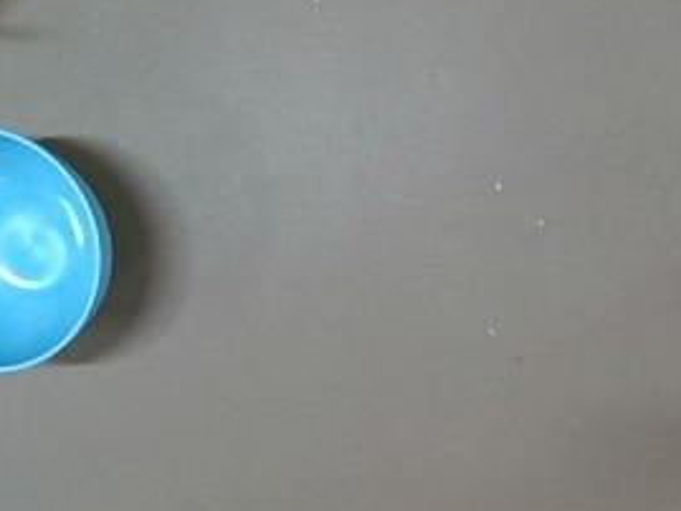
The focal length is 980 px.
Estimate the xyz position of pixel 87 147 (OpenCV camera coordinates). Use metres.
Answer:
(-0.145, -0.061, 0.624)

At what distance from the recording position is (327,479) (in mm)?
606

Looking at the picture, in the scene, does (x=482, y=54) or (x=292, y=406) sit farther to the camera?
(x=292, y=406)

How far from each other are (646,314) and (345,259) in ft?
0.594

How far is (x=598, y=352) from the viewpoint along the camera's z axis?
0.564 meters

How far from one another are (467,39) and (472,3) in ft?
0.065

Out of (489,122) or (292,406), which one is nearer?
(489,122)

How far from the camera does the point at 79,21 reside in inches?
24.41

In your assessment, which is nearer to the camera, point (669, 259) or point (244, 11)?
point (669, 259)

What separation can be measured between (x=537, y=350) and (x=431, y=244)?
89 mm

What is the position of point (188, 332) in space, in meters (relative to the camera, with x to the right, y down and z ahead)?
(-0.089, 0.048, 0.619)

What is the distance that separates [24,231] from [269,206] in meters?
0.144

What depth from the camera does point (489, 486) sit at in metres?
0.584

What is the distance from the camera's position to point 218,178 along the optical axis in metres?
0.608

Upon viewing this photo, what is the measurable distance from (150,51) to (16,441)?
25.3 cm

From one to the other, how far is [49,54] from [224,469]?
10.43 inches

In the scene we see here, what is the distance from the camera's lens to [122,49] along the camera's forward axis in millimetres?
615

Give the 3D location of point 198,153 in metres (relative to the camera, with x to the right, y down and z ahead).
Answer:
(-0.079, -0.059, 0.609)

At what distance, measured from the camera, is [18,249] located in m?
0.624

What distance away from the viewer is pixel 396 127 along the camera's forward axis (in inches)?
22.94

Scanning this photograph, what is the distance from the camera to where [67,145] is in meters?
0.627
